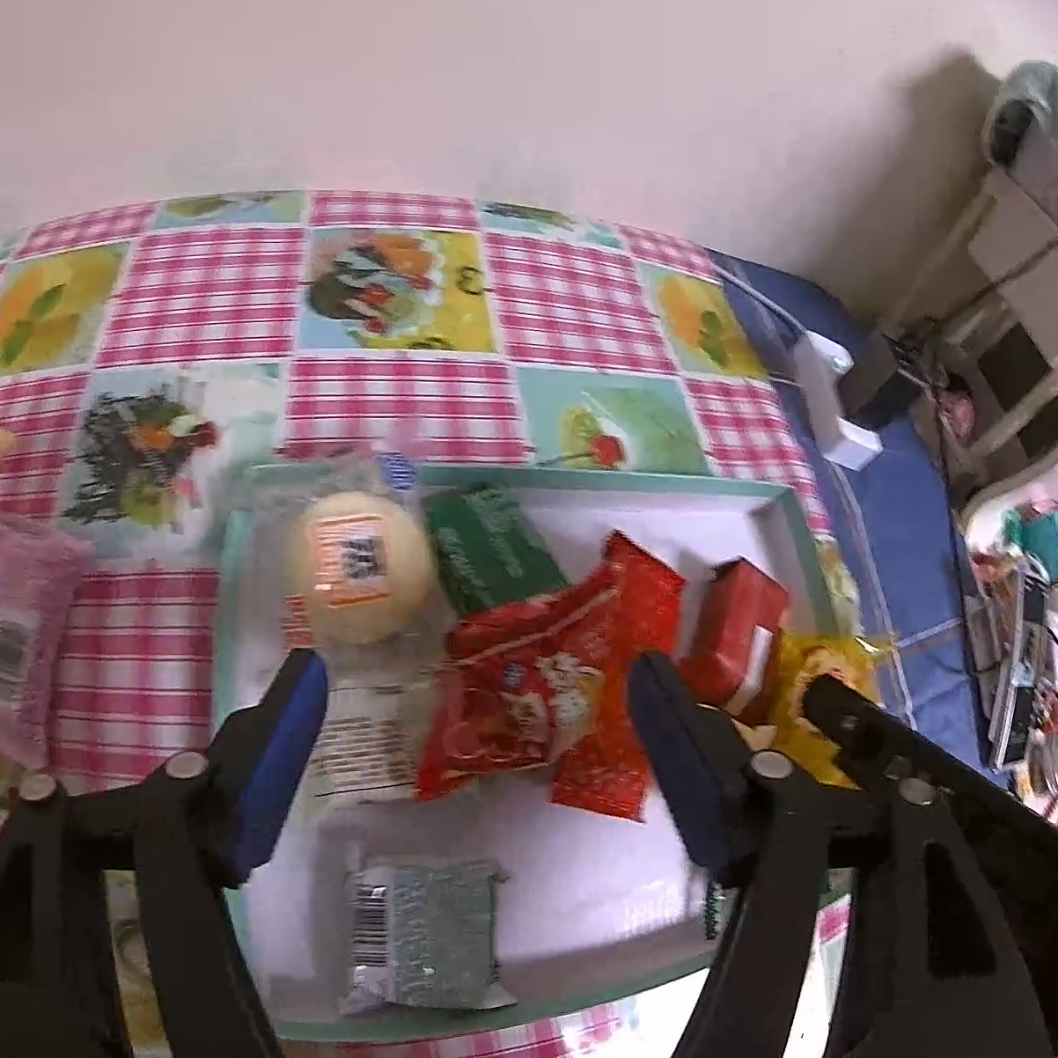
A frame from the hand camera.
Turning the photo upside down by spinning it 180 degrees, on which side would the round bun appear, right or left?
right
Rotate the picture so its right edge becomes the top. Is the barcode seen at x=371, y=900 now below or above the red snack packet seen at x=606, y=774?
below
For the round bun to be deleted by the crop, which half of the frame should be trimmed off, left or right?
left
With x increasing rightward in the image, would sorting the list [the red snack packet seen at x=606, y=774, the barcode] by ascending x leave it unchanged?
no
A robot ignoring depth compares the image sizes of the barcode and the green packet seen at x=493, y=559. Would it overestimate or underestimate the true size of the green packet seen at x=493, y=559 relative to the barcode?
underestimate
